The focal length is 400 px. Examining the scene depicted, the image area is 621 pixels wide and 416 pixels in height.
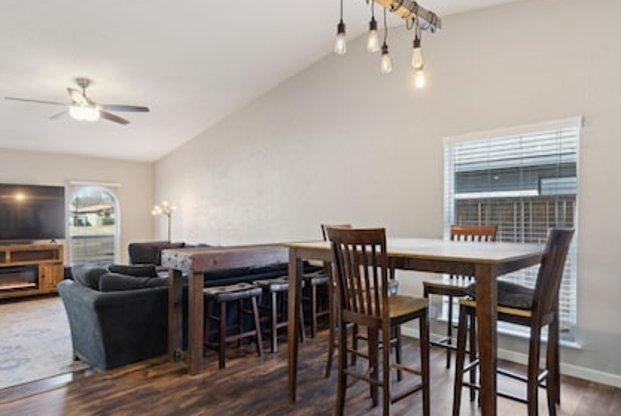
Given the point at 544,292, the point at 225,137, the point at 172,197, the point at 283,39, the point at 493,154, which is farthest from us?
the point at 172,197

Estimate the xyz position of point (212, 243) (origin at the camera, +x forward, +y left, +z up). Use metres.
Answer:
(6.93, 1.69, -0.62)

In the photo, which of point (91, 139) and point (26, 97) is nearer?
point (26, 97)

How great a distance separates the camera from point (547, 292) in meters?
2.07

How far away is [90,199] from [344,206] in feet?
17.9

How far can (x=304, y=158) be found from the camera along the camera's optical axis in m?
5.40

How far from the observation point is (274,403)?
8.66 ft

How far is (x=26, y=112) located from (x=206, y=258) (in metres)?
4.13

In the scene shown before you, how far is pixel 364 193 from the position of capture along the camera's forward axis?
466 cm

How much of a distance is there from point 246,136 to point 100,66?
7.52 ft

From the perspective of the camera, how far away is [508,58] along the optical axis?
354 centimetres

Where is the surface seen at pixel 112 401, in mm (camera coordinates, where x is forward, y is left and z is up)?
(2655, 1309, -1282)

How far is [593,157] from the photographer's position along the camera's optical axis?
311cm

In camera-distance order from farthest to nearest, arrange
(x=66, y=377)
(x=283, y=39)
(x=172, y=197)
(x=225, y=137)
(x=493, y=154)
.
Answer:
(x=172, y=197), (x=225, y=137), (x=283, y=39), (x=493, y=154), (x=66, y=377)

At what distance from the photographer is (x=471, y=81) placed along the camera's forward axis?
12.3ft

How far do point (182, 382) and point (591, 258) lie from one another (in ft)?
10.7

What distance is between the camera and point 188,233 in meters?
7.54

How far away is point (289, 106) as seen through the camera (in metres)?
5.62

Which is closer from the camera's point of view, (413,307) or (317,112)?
(413,307)

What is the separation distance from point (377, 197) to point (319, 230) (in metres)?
0.99

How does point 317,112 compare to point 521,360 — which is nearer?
point 521,360

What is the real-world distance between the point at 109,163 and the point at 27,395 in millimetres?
5964

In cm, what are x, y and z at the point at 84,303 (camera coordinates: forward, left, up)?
(320, 179, -76)
